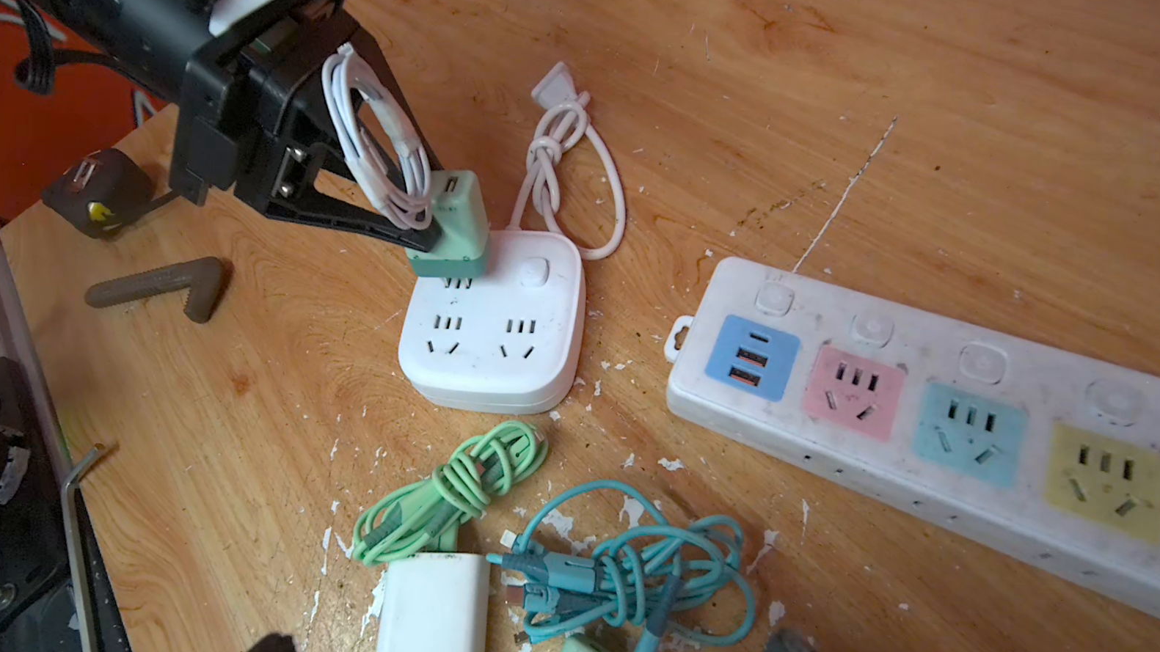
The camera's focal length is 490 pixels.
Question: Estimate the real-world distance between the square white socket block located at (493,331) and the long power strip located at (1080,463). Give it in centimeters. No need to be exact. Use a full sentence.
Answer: The long power strip located at (1080,463) lies at a distance from the square white socket block located at (493,331) of about 25 cm.

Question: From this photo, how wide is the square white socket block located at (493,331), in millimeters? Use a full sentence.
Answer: The span of the square white socket block located at (493,331) from edge to edge is 100 mm.

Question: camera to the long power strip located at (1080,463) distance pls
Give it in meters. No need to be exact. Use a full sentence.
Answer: The long power strip located at (1080,463) lies at roughly 0.19 m from the camera.

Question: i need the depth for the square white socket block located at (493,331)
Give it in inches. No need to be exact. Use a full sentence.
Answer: Seen from the camera, the square white socket block located at (493,331) lies at a depth of 10 in.

